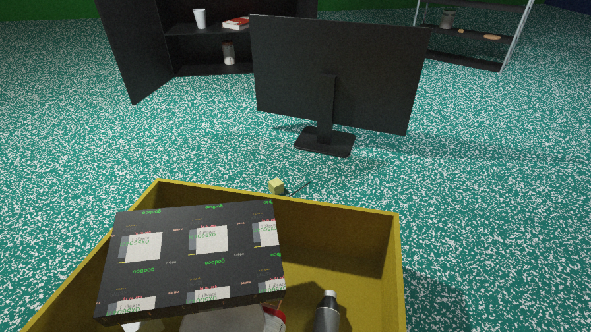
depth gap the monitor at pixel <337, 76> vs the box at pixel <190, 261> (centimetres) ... 48.6
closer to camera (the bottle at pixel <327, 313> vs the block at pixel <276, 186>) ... bottle
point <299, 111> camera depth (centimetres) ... 117.4
